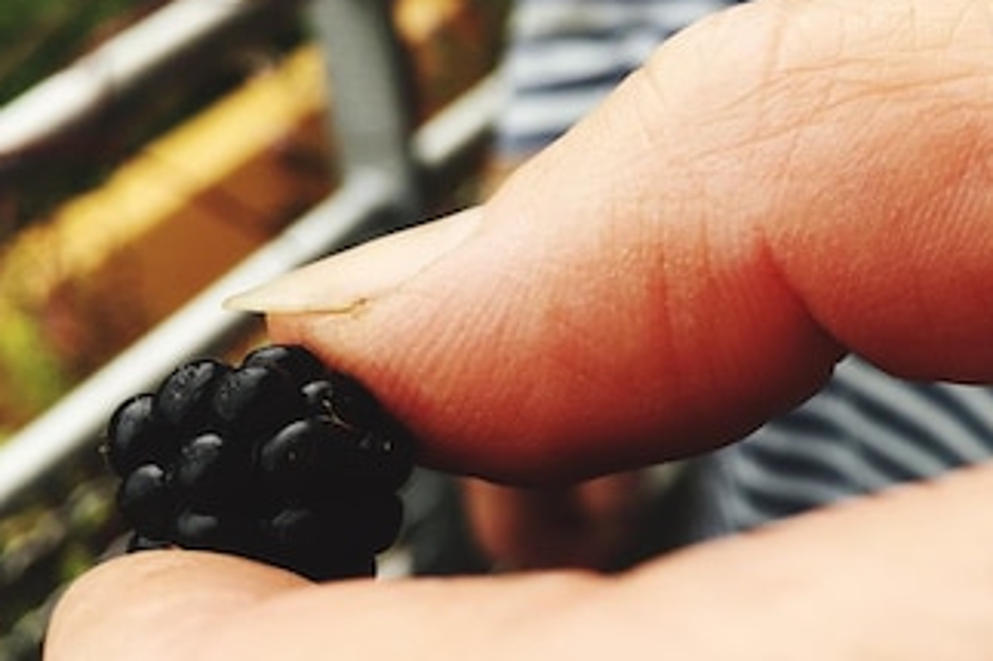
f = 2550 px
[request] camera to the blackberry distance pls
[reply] 15.2cm
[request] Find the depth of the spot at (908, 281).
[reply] 14.9cm
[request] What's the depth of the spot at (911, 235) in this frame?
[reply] 14.8cm
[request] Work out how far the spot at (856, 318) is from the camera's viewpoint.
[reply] 15.2cm
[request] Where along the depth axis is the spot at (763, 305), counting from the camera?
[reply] 15.1cm
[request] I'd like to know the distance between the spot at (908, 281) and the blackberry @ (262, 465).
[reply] 4.0cm
